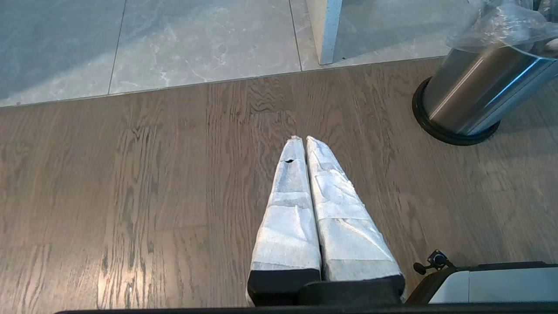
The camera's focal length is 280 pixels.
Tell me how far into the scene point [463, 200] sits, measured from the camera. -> 27 inches, roughly.
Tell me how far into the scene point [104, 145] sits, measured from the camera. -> 32 inches, roughly.
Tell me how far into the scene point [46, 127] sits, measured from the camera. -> 33 inches, roughly.
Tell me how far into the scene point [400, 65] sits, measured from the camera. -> 34 inches, roughly.
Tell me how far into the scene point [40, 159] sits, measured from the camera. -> 31 inches, roughly.
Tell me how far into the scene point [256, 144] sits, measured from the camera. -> 31 inches, roughly.
